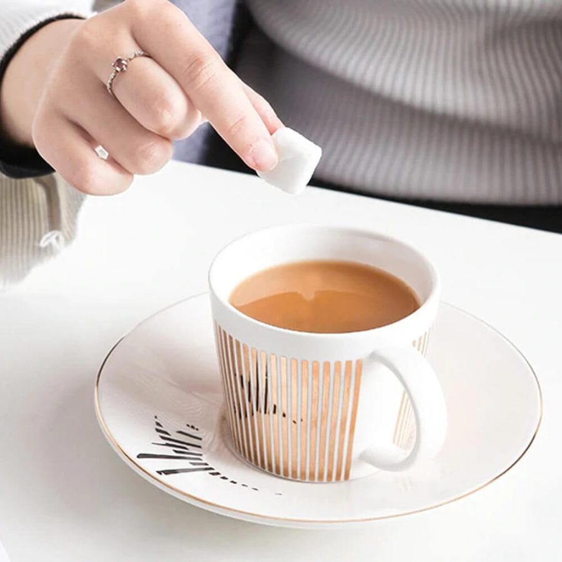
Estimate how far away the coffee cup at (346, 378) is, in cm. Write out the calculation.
Edges: (327, 226), (327, 481)
Actual span ≈ 8.9 cm
Span in the image = 481 - 226 = 255 px
Focal length ≈ 1920 px
Distance from the camera = focal length × actual span / span in the image = 1920 × 8.9 / 255 = 67.0 cm
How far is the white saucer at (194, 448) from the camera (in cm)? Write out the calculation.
Edges: (94, 403), (541, 423)
Actual span ≈ 16.1 cm
Span in the image = √((541 - 94)² + (423 - 403)²) = 447 px
Distance from the camera = focal length × actual span / span in the image = 1920 × 16.1 / 447 = 69.2 cm
